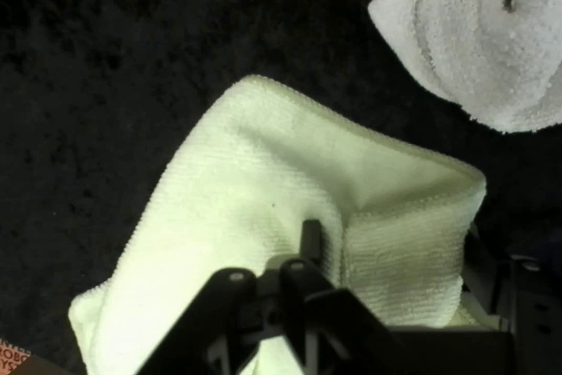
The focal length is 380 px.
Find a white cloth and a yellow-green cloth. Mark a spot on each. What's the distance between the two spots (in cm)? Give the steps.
White cloth: pixel (515, 65), depth ~ 13.1 cm
Yellow-green cloth: pixel (230, 208), depth ~ 16.9 cm
Offset in the image plane ~ 11.8 cm
Depth offset = 16.9 - 13.1 = 3.8 cm
Distance = sqrt(offset in the image plane**2 + depth offset**2) = sqrt(11.8**2 + 3.8**2) = 12.4 cm
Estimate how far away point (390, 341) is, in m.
0.081
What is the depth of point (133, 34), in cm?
18.2
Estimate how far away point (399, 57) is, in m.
0.153
